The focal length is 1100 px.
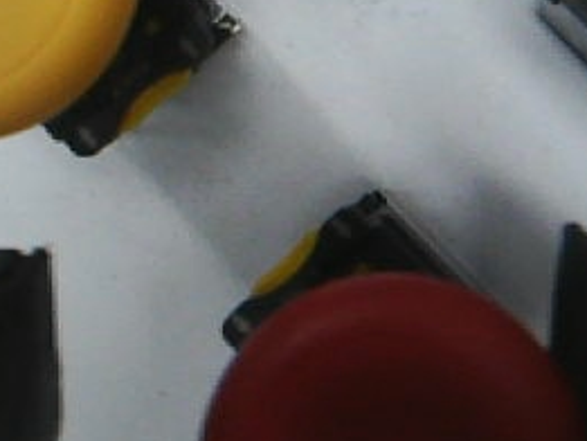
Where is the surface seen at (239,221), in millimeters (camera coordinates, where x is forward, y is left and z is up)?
(185, 9, 0)

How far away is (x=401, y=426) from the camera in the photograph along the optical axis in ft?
0.362

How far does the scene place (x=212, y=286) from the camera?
186 mm

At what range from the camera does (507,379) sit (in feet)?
0.358

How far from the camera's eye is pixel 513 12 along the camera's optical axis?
0.178 metres

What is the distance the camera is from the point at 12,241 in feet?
0.616

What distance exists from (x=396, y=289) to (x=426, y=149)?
0.073 metres

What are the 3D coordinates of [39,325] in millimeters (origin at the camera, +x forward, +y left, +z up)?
(118, 26, -11)

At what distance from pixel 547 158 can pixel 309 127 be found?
1.54 inches

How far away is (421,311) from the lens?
11.0 cm

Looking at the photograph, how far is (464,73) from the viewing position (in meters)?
0.179

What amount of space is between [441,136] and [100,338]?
0.216ft

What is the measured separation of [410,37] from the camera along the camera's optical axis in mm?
179

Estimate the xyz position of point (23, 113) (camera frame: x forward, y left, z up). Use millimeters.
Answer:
(111, 27, 11)

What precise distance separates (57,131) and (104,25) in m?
0.040

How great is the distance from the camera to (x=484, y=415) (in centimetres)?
10.9

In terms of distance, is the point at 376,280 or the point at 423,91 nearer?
the point at 376,280

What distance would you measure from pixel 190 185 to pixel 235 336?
0.141 ft

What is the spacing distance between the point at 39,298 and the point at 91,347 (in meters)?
0.072

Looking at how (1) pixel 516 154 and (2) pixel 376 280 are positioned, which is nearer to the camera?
(2) pixel 376 280
